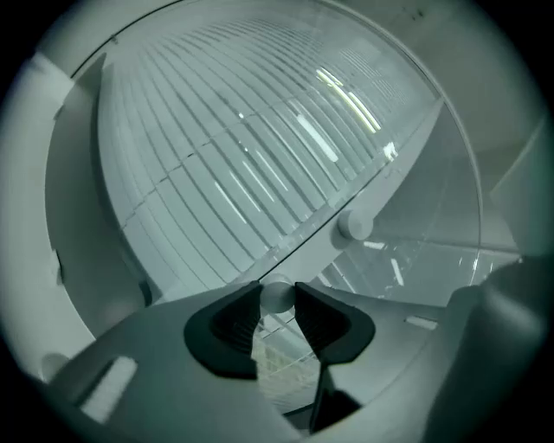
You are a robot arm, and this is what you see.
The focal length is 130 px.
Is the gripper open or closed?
Partly open
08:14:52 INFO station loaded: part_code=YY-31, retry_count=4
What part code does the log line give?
YY-31
Say how far the small white knob at (277, 297) is from the spot at (314, 138). (Unit: centimeters) Number only.
17.9
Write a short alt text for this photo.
Wrist view of ribbed, glossy panel
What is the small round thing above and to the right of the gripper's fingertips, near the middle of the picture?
It looks like a pale, round knob.
Let me know the depth of the small white knob at (277, 297). (Unit: centimeters) Number only.
10.3
